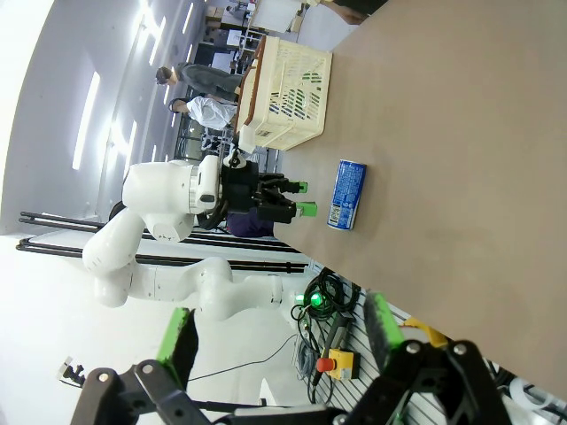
The spot at pixel (277, 123) sits 0.8 m from the camera.
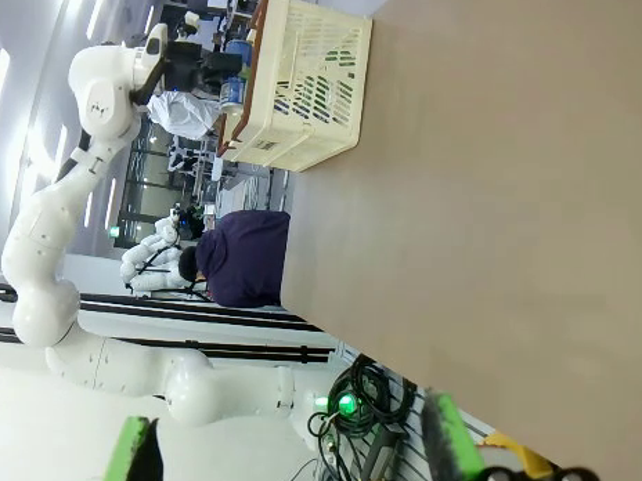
The spot at pixel (518, 127) sits 0.5 m from the camera.
